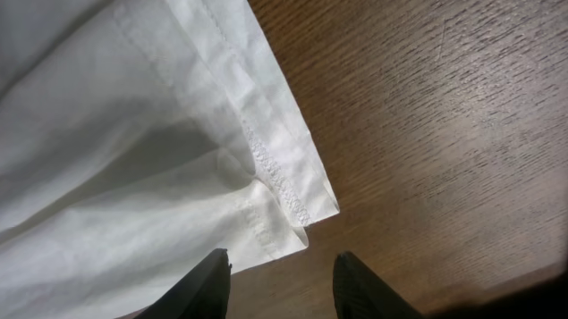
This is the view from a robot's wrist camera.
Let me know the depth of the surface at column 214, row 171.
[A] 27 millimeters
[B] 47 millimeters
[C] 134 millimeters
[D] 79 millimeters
C
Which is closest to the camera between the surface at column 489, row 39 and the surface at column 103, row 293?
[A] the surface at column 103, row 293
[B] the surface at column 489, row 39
B
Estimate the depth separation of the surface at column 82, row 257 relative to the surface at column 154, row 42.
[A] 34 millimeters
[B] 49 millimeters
B
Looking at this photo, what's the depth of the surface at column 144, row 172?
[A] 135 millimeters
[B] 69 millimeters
A
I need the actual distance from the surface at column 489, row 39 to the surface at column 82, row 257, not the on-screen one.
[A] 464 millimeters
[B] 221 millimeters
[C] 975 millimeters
B
